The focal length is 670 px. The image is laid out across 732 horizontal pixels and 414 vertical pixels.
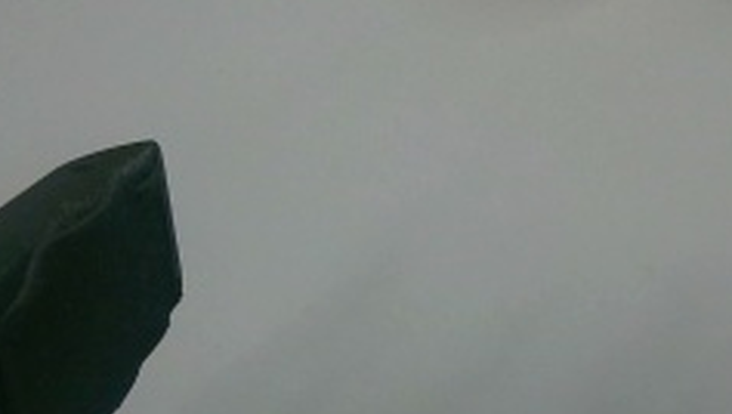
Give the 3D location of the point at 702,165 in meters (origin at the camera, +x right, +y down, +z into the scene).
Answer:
(0.112, -0.014, 0.211)

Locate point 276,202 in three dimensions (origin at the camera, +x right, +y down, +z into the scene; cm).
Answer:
(-2.9, -0.2, 22.7)

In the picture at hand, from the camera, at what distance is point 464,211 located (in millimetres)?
212

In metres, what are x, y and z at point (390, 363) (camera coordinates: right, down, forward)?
(0.007, 0.041, 0.178)

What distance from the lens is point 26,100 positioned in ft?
0.952

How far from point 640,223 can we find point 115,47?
23.8 cm

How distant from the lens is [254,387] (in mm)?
179

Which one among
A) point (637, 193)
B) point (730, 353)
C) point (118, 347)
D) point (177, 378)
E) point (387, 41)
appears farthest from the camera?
point (387, 41)

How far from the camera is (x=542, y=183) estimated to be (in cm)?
21.6

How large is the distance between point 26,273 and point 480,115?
0.196 m

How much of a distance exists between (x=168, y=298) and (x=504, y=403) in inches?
4.11

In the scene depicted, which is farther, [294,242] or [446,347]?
[294,242]

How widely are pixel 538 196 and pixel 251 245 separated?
0.092 meters

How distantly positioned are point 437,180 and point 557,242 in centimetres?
4.7

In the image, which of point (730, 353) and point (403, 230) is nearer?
point (730, 353)

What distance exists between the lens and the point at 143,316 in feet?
0.272

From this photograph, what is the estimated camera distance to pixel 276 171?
0.780ft

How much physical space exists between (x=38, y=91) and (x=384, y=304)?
19.0cm

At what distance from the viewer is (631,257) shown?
0.621 feet

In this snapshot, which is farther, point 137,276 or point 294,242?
point 294,242

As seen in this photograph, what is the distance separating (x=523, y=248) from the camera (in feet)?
0.649

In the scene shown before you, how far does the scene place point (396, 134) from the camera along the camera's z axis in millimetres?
243

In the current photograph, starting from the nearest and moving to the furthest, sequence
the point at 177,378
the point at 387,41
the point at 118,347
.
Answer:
the point at 118,347
the point at 177,378
the point at 387,41
